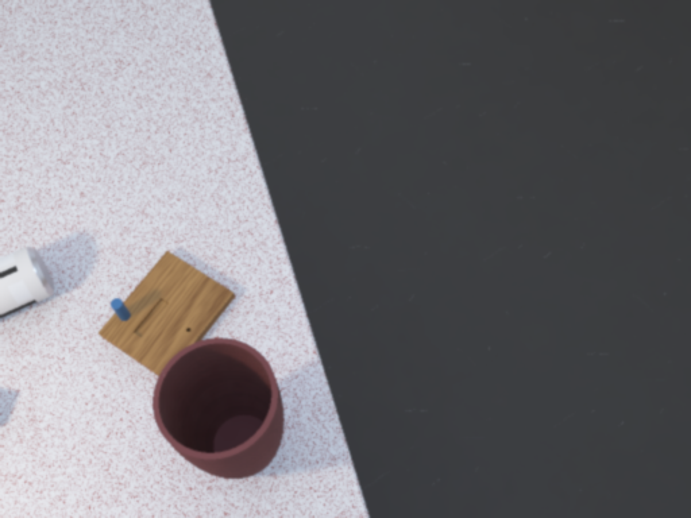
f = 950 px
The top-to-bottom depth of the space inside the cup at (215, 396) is 135 mm.
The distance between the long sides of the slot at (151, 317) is 10 mm.
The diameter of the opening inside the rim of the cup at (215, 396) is 88 mm.
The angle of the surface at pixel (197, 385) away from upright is 6 deg.
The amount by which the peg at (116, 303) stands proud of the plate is 29 mm.
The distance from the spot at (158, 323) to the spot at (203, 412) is 114 mm.
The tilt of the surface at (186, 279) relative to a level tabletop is 0 deg.
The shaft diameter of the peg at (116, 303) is 11 mm.
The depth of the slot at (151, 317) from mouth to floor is 3 mm.
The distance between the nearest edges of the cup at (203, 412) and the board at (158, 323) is 59 mm.
